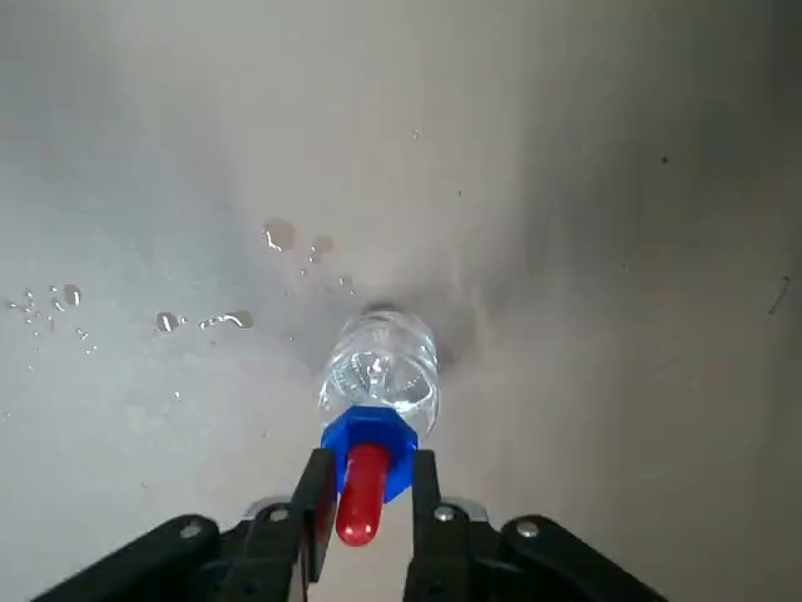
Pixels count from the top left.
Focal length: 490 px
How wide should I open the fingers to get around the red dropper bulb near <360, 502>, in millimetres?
13 millimetres

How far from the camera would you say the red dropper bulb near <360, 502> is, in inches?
5.8 inches

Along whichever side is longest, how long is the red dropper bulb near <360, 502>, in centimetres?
3.4 centimetres

